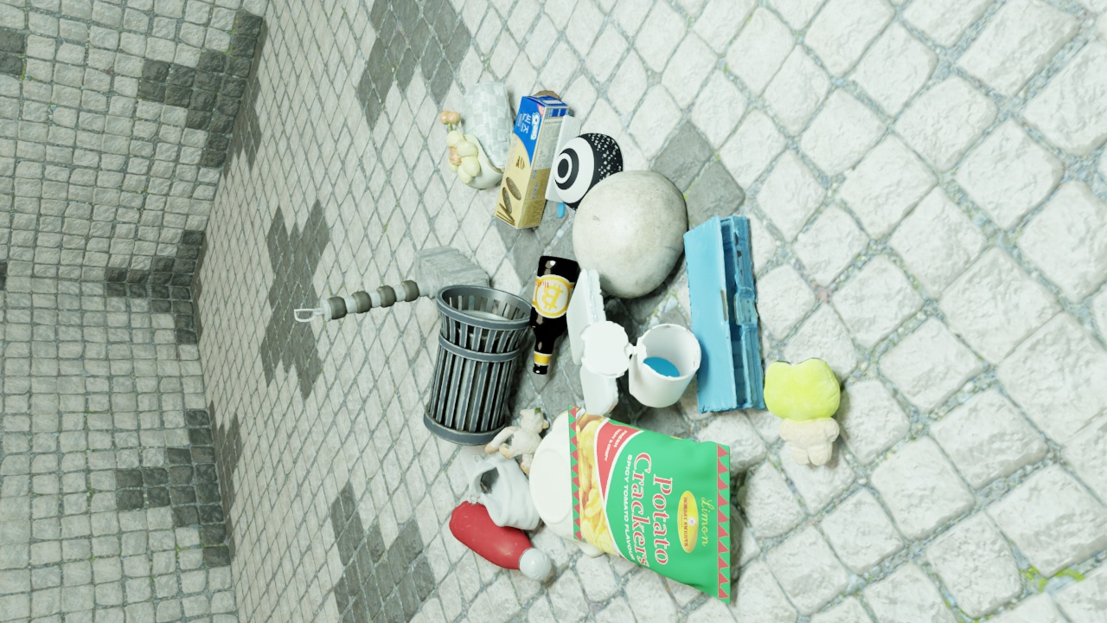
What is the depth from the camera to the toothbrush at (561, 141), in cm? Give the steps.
Edges: (567, 114), (557, 216)
Actual size across the line of sight ≈ 16.1 cm
Size in pixels = √((567 − 557)² + (216 − 114)²) = 102 px
Focal length ≈ 790 px
Depth = focal length × actual size / size in pixels = 790 × 16.1 / 102 = 124.7 cm
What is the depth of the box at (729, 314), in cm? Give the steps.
Edges: (715, 216), (732, 410)
Actual size across the line of sight ≈ 23.3 cm
Size in pixels = √((732 − 715)² + (410 − 216)²) = 195 px
Depth = focal length × actual size / size in pixels = 790 × 23.3 / 195 = 94.4 cm
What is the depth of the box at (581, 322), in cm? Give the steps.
Edges: (585, 269), (608, 414)
Actual size across the line of sight ≈ 20.3 cm
Size in pixels = √((608 − 585)² + (414 − 269)²) = 147 px
Depth = focal length × actual size / size in pixels = 790 × 20.3 / 147 = 109.1 cm
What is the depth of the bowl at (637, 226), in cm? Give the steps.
Edges: (632, 170), (632, 298)
Actual size across the line of sight ≈ 17.1 cm
Size in pixels = 298 − 170 = 128 px
Depth = focal length × actual size / size in pixels = 790 × 17.1 / 128 = 105.5 cm
